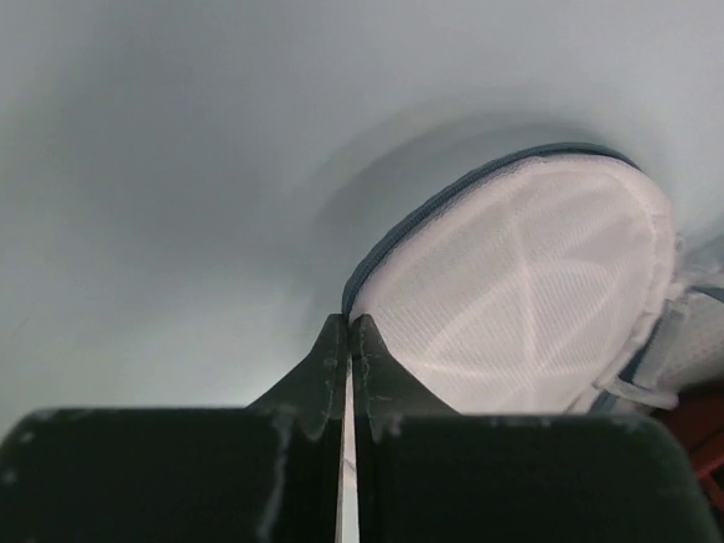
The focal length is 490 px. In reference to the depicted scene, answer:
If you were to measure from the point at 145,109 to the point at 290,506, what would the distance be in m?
0.11

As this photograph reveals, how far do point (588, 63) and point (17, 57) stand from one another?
6.18 inches

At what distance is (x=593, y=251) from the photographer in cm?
17.7

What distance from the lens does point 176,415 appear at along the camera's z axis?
3.5cm

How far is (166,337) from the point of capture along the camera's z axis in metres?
0.15

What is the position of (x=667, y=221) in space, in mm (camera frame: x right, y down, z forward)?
(116, -19, 183)

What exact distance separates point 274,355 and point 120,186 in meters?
0.07

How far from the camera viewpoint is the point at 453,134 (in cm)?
14.8

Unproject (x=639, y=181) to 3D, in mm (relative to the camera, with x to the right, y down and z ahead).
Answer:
(98, -32, 170)

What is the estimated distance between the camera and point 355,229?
152 millimetres

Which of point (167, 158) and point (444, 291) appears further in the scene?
point (444, 291)

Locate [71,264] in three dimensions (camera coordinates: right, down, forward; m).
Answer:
(-0.080, -0.002, 0.129)

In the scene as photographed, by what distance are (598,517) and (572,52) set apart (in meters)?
0.15

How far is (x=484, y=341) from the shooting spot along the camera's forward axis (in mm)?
177

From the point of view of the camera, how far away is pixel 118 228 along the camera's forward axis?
0.13 metres

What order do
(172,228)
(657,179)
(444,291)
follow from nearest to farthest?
(172,228) < (444,291) < (657,179)

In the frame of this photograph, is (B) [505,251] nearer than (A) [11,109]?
No

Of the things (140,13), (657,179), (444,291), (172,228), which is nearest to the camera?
(140,13)

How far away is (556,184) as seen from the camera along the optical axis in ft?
0.52

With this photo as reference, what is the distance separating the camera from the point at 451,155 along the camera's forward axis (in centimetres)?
15.1

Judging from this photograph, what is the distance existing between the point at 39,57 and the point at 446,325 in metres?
0.14

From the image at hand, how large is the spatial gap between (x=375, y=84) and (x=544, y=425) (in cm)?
11.8
